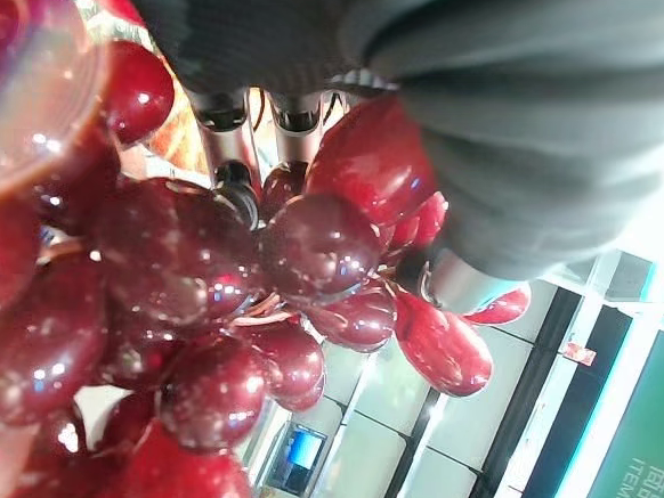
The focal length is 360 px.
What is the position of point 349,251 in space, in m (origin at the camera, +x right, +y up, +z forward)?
(0.004, -0.001, 0.080)

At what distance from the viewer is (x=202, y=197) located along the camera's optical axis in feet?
0.29

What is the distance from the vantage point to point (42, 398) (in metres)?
0.07

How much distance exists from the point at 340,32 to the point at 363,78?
24mm

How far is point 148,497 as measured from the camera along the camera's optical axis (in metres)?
0.07

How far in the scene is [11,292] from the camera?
0.07 meters

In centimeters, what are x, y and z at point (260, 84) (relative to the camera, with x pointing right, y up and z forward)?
(-1.6, 3.6, 8.2)

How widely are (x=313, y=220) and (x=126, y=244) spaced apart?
0.141 ft

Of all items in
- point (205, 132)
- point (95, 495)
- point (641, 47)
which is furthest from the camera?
point (205, 132)

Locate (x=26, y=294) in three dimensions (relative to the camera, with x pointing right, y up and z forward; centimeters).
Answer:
(-6.5, -1.0, 7.6)

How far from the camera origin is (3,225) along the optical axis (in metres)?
0.07

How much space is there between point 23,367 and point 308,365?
2.65 inches

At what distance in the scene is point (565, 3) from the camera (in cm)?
4.0

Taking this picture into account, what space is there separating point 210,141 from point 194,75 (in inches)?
1.52

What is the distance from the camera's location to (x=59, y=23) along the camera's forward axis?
0.232 feet

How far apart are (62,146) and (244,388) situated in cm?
6.7

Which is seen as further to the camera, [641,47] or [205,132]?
[205,132]

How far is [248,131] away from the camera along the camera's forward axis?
12.7 centimetres

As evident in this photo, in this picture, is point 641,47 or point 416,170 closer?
point 641,47

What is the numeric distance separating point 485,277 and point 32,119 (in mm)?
97

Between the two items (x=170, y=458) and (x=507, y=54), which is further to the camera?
(x=170, y=458)

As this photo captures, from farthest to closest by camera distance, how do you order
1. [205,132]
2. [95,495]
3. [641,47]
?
[205,132], [95,495], [641,47]

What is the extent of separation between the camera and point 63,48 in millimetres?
72
